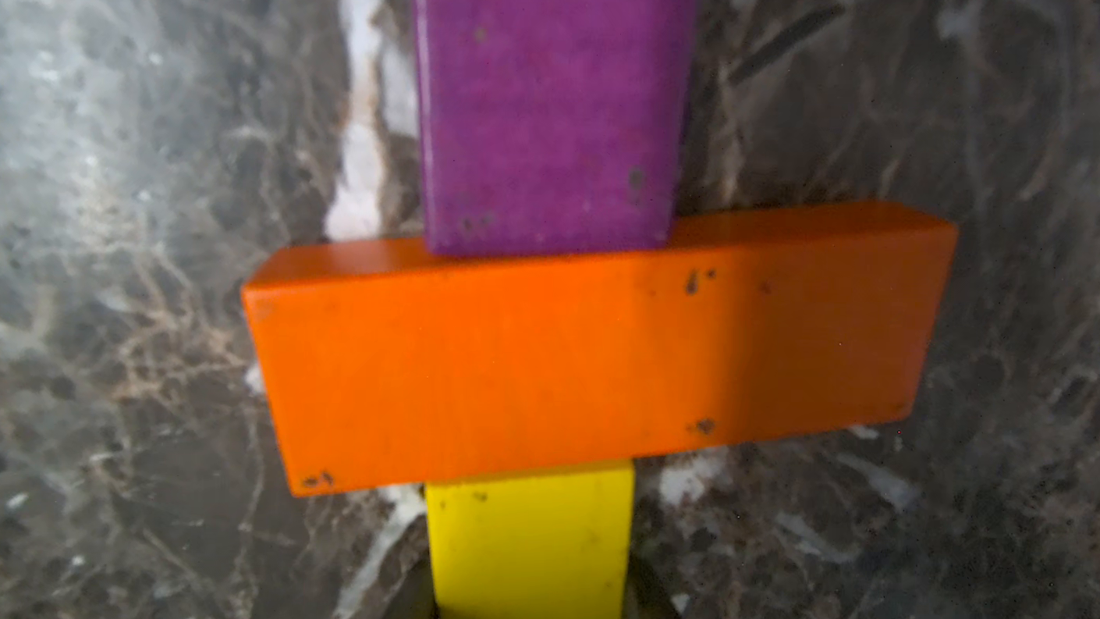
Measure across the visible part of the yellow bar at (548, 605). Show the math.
Real size: about 2.8 cm
Edge pixels: (442, 615), (623, 599)
Size in pixels = sqrt((623 - 442)^2 + (615 - 599)^2) = 182 px
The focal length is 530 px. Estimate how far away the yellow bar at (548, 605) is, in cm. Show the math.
Depth = focal length * real size / size in pixels = 530 * 2.8 / 182 = 8.2 cm
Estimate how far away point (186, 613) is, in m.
0.093
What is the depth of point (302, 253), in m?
0.068
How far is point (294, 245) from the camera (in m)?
0.072
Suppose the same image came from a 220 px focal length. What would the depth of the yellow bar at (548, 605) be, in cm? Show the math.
Depth = focal length * real size / size in pixels = 220 * 2.8 / 182 = 3.4 cm
